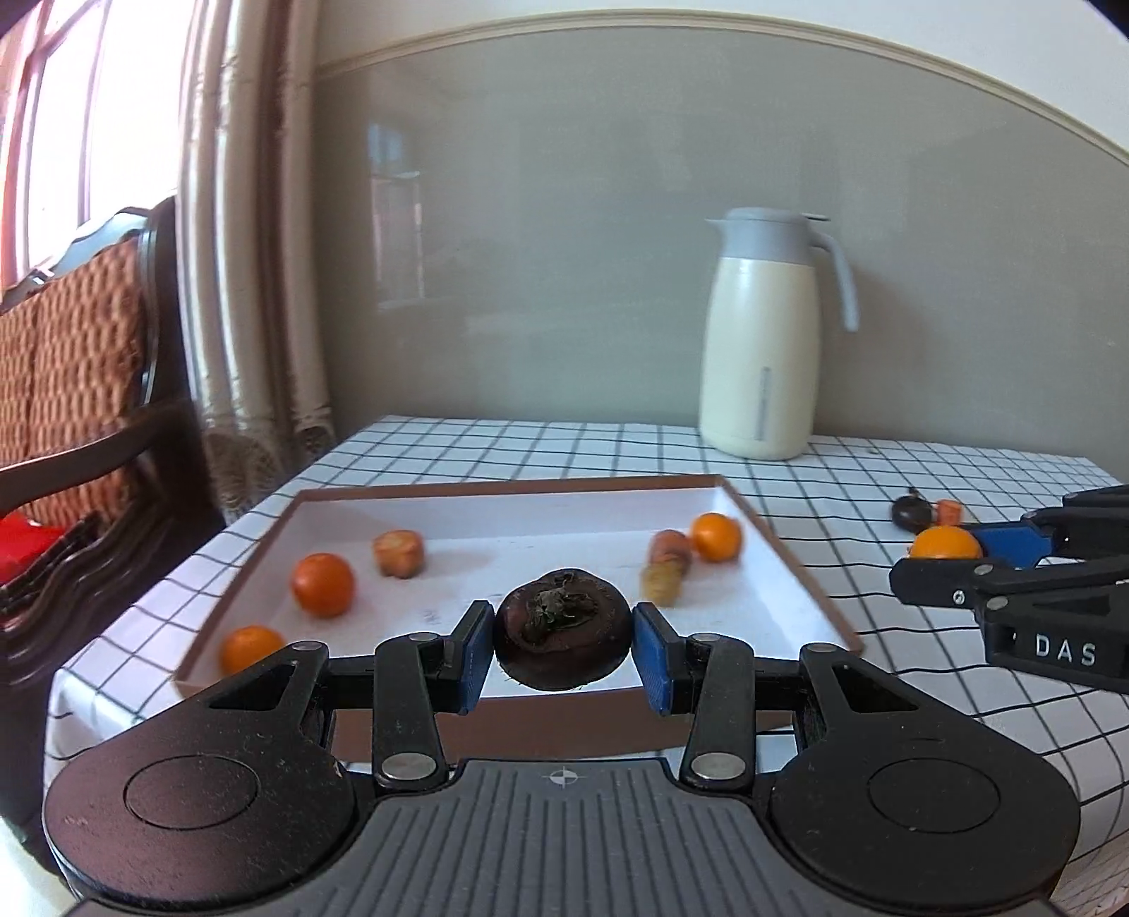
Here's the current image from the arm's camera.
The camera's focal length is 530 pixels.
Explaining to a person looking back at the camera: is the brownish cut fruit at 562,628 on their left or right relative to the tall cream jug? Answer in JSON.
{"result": "right"}
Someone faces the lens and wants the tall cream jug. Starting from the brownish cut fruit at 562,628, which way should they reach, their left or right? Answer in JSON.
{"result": "left"}
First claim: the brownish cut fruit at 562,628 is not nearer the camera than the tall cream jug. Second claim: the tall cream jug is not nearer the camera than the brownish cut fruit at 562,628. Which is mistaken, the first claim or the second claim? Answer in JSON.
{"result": "the first claim"}
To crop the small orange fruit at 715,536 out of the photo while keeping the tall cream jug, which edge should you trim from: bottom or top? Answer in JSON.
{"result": "bottom"}
